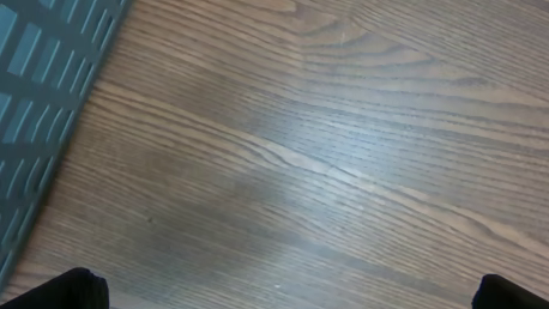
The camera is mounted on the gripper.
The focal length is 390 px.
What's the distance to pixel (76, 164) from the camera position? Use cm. 32.8 centimetres
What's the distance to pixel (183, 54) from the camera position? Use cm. 33.5 centimetres
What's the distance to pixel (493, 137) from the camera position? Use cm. 35.1 centimetres
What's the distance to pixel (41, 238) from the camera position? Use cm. 32.6 centimetres
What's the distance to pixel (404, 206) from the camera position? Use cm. 34.5 centimetres
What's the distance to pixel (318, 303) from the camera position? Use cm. 33.9 centimetres
